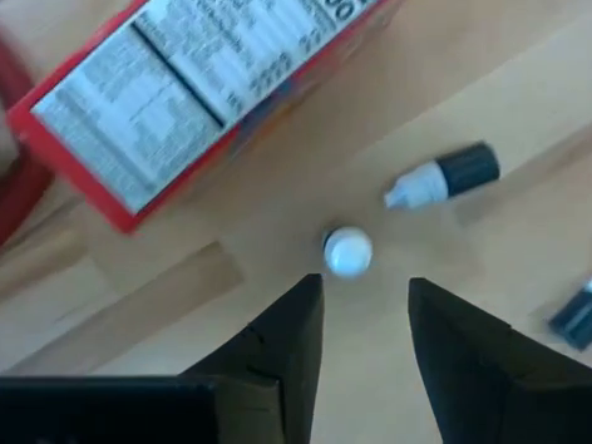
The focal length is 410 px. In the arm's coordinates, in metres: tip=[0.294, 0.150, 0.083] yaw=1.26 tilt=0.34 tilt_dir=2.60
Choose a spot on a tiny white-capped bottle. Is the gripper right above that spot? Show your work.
Tiny white-capped bottle: at (346, 251)
Going straight down, the gripper lands at: (347, 270)
Gap right in the picture: about 0.000 m
Gap up in the picture: about 0.007 m
Picture right, in the arm's axes = (cos(yaw), sin(yaw)) = (cos(1.26), sin(1.26)) = (0.306, 0.952)
Picture up, in the arm's axes = (-sin(yaw), cos(yaw)) = (-0.952, 0.306)
Move = gap right * picture right + gap up * picture up = 0.000 * (0.306, 0.952) + 0.007 * (-0.952, 0.306) = (-0.007, 0.002) m
Goal = tip + move = (0.294, 0.150) + (-0.007, 0.002) = (0.287, 0.152) m
Length of the move = sqrt((-0.007)^2 + 0.002^2) = 0.007 m
Lined up (within 0.02 m)? 0.007 < 0.02, so yes
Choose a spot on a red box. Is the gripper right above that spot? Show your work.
Red box: at (207, 79)
Going straight down, the gripper lands at: (347, 270)
Gap right in the picture: about -0.042 m
Gap up in the picture: about 0.055 m
Picture right, in the arm's axes = (cos(yaw), sin(yaw)) = (cos(1.26), sin(1.26)) = (0.306, 0.952)
Picture up, in the arm's axes = (-sin(yaw), cos(yaw)) = (-0.952, 0.306)
Move = gap right * picture right + gap up * picture up = -0.042 * (0.306, 0.952) + 0.055 * (-0.952, 0.306) = (-0.065, -0.023) m
Goal = tip + move = (0.294, 0.150) + (-0.065, -0.023) = (0.229, 0.127) m
Length of the move = sqrt((-0.065)^2 + (-0.023)^2) = 0.069 m
Lined up (within 0.02 m)? 0.069 >= 0.02, so no
